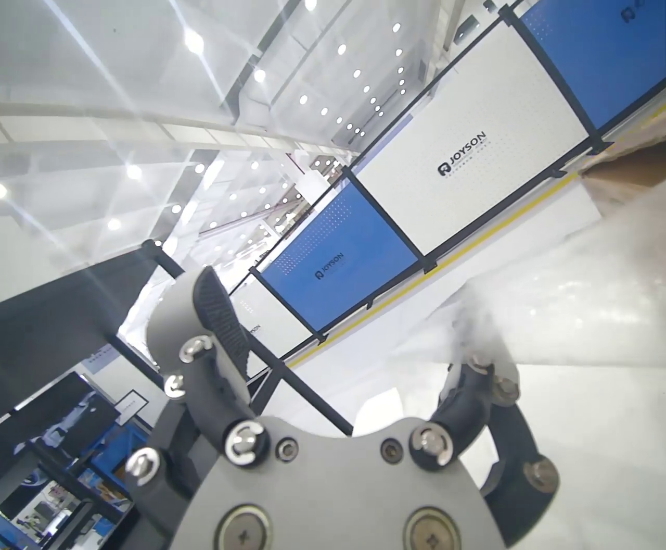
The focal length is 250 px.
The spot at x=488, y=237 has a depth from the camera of 191 cm.
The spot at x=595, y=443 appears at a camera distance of 16 cm.
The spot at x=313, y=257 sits 259 cm from the camera.
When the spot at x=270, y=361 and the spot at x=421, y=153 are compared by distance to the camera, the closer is the spot at x=270, y=361.
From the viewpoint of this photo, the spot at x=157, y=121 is 341 cm away.
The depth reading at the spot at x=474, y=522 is 5 cm.
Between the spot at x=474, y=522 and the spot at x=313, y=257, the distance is 257 cm.
